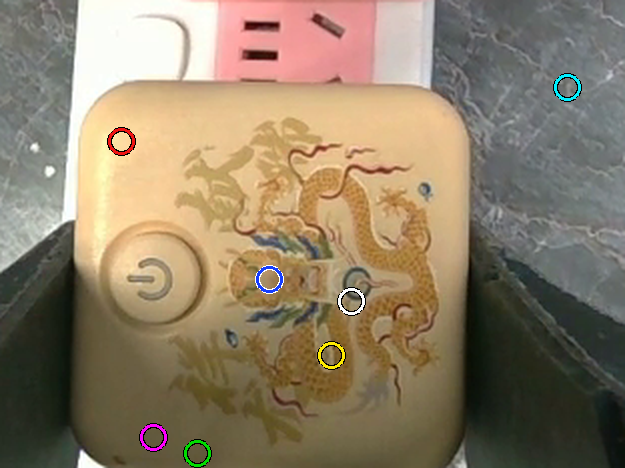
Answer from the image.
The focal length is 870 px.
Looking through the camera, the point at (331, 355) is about 0.12 m away.
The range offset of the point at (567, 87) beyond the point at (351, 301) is 0.08 m.
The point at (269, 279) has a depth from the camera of 0.12 m.
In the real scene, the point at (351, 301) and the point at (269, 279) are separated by 0.01 m, point to point.
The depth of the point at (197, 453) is 0.12 m.
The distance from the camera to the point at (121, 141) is 0.12 m.
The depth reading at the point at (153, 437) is 0.12 m.
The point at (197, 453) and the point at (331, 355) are 0.02 m apart.
